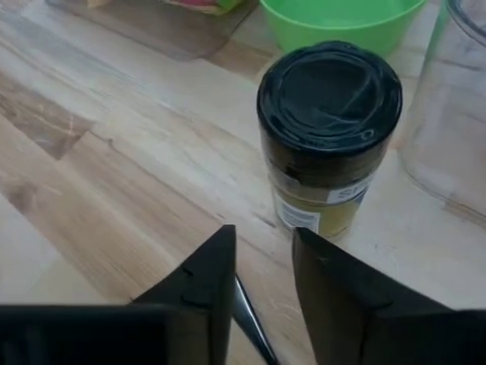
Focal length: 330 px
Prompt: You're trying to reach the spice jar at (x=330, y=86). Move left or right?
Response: I'd say right.

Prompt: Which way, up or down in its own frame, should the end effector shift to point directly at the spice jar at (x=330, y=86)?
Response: It's up in the gripper's frame.

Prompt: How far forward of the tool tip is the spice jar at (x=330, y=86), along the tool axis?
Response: The spice jar at (x=330, y=86): 1.4 centimeters.

